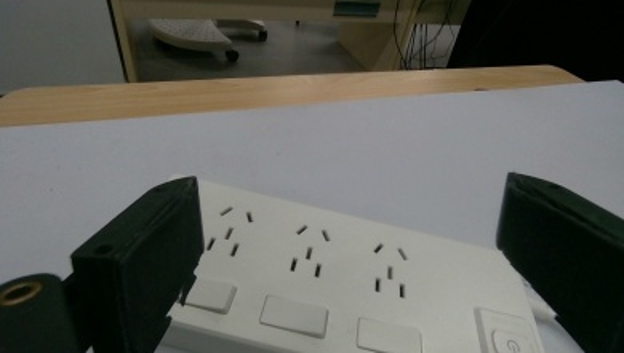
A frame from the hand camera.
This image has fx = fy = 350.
What depth would a depth sensor at the camera report for the spot at pixel x=482, y=61?
The depth of the spot at pixel x=482, y=61 is 136.2 cm.

What's the distance to the spot at pixel x=84, y=210 from the camera position?
The estimated depth of the spot at pixel x=84, y=210 from the camera is 21.2 cm.

Distance of the spot at pixel x=245, y=75 relative to the spot at pixel x=509, y=122?
The estimated distance from the spot at pixel x=245, y=75 to the spot at pixel x=509, y=122 is 140.1 cm.

depth from camera for the spot at pixel x=338, y=55
The spot at pixel x=338, y=55 appears at a camera distance of 196.6 cm.

In this image, which is closer: the spot at pixel x=477, y=299 or the spot at pixel x=116, y=206?
Comparing the spot at pixel x=477, y=299 with the spot at pixel x=116, y=206, the nearer to the camera is the spot at pixel x=477, y=299.

I'd like the distance from the camera to the spot at pixel x=245, y=75.
From the lens, the spot at pixel x=245, y=75 is about 161.3 cm away.

How far does the spot at pixel x=509, y=122 lie from the point of view of this shot?
The image puts the spot at pixel x=509, y=122 at a depth of 38.3 cm.

